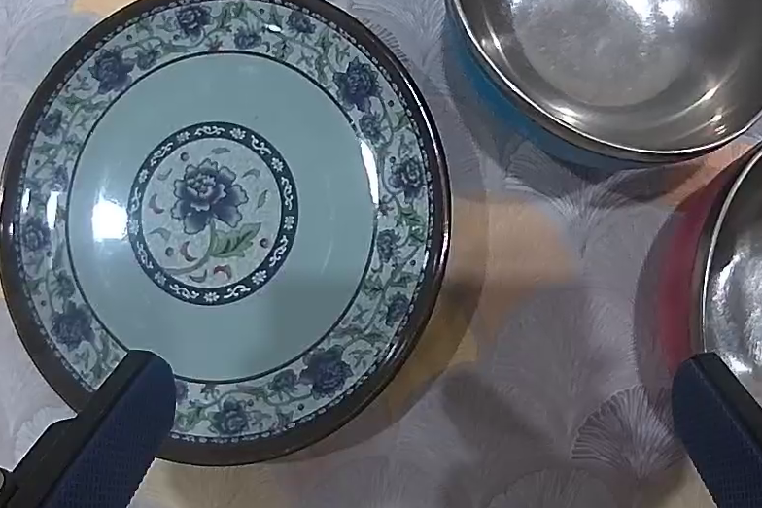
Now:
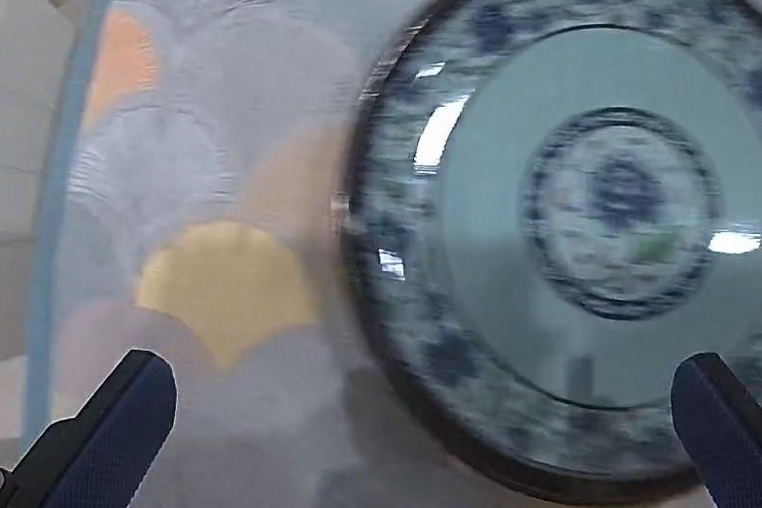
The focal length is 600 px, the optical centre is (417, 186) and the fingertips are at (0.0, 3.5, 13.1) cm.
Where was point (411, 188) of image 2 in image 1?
[51, 198]
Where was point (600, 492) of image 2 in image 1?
[190, 452]
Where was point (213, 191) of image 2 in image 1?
out of view
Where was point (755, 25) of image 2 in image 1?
[338, 29]
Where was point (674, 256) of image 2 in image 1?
[247, 250]
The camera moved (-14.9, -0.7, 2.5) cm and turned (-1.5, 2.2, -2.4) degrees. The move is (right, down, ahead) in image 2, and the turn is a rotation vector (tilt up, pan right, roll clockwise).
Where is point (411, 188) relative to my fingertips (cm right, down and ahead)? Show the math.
Same point in image 1: (51, 198)
Lens distortion: too large to triangulate
Depth by eye: about 17.4 cm
Right of the camera = (x - centre x) * depth / focal length = (411 - 417) * 17.4 / 600 = -0.2 cm
Down from the camera = (y - centre y) * depth / focal length = (188 - 186) * 17.4 / 600 = 0.1 cm
Offset = (right, down, depth) - fingertips = (-0.2, 0.1, 17.4) - (0.0, 3.5, 13.1) = (-0.2, -3.4, 4.3) cm
Between the fingers? no
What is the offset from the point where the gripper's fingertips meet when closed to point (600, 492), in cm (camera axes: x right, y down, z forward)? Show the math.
Same point in image 1: (190, 452)
Lens distortion: too large to triangulate
Depth by eye: about 15.8 cm
Right of the camera: about 5.5 cm
Down from the camera: about 9.3 cm
Offset = (right, down, depth) - fingertips = (5.5, 9.3, 15.8) - (0.0, 3.5, 13.1) = (5.5, 5.8, 2.7) cm
Between the fingers? no
